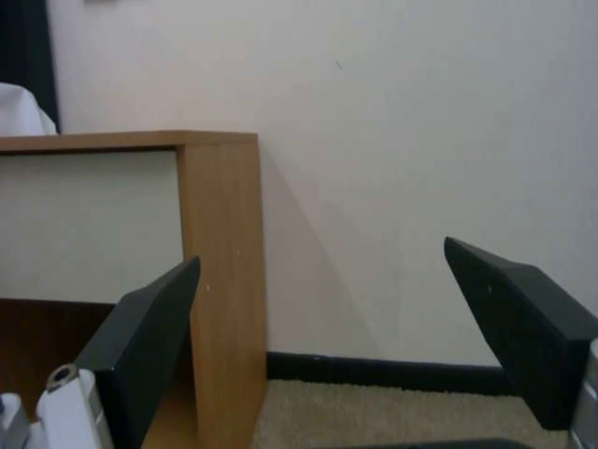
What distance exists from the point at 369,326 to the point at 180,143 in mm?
514

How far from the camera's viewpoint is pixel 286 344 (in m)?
0.730

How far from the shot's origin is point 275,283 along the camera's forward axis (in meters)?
0.709

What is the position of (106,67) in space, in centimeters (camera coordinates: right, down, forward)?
(-44.5, -27.3, 69.2)

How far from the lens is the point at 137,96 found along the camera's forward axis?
692mm

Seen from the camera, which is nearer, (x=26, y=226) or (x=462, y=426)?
(x=26, y=226)

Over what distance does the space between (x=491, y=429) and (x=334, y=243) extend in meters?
0.411

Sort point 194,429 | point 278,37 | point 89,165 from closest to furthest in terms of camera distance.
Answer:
point 89,165 < point 194,429 < point 278,37

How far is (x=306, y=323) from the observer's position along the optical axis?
28.07 inches

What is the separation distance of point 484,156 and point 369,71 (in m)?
0.260

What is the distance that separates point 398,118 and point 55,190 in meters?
0.571

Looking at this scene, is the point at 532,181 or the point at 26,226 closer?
the point at 26,226

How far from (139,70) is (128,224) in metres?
0.433

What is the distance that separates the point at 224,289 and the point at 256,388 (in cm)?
25.2

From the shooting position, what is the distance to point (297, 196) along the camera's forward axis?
668 mm

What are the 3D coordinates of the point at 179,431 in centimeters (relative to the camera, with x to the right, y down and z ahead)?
(-20.3, 26.2, 51.1)

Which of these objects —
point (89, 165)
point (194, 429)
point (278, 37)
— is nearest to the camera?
point (89, 165)

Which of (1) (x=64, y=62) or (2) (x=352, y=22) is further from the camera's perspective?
(1) (x=64, y=62)

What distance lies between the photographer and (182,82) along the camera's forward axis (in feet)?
2.201

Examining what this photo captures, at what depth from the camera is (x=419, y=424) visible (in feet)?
1.969

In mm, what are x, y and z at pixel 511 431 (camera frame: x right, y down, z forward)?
(410, 298, 578)

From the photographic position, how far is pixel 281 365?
2.399ft

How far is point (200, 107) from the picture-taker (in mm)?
673
